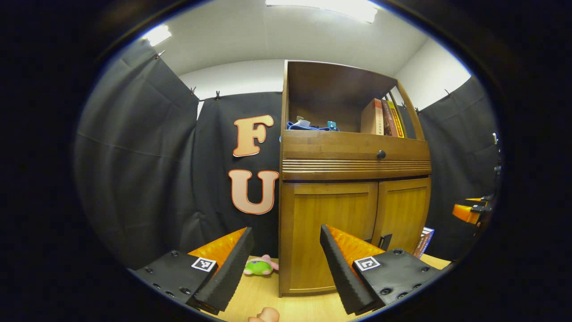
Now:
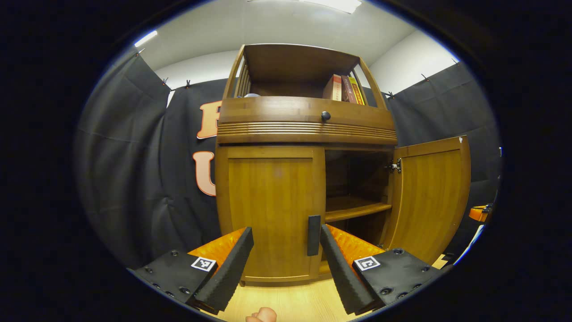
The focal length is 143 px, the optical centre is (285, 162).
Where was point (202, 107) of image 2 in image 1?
[236, 123]
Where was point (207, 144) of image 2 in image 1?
[244, 162]
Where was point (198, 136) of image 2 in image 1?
[234, 153]
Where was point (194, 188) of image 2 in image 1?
[228, 204]
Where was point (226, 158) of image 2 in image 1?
[292, 193]
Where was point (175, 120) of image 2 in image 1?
[207, 134]
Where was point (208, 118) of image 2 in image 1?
[244, 135]
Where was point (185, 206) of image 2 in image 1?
[217, 221]
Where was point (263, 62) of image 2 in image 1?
[303, 81]
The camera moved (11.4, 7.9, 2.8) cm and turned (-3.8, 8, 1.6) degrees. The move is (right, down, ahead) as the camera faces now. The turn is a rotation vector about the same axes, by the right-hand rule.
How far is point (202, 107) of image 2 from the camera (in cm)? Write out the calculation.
Same point in image 1: (236, 123)
Lens distortion: too large to triangulate
Depth ≈ 80.4 cm
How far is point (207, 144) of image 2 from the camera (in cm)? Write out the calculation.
Same point in image 1: (244, 162)
Lens distortion: too large to triangulate
Depth ≈ 77.8 cm
